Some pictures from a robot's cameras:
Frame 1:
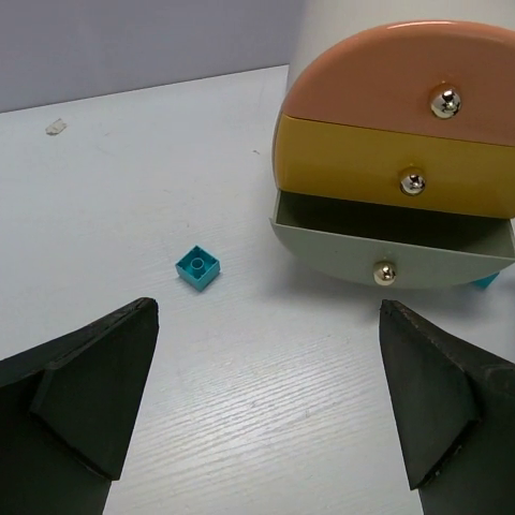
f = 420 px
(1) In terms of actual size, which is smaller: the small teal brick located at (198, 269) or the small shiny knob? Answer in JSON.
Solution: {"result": "small shiny knob"}
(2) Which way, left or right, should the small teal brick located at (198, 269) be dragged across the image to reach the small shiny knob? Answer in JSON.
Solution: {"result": "right"}
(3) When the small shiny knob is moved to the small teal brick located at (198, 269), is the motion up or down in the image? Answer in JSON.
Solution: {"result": "down"}
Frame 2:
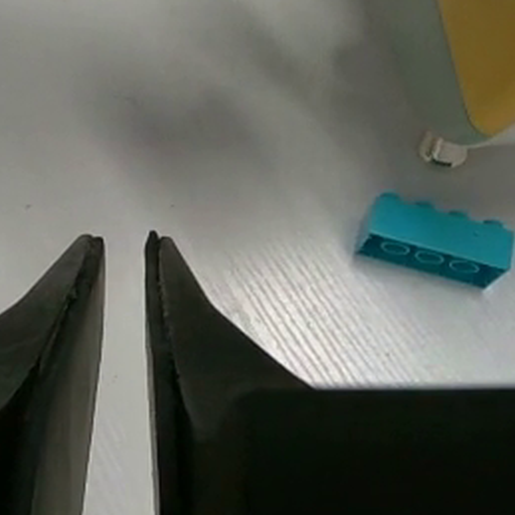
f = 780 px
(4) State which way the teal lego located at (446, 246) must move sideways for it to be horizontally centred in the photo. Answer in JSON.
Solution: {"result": "left"}
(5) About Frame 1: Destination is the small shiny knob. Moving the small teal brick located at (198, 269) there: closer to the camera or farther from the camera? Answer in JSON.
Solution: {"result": "closer"}
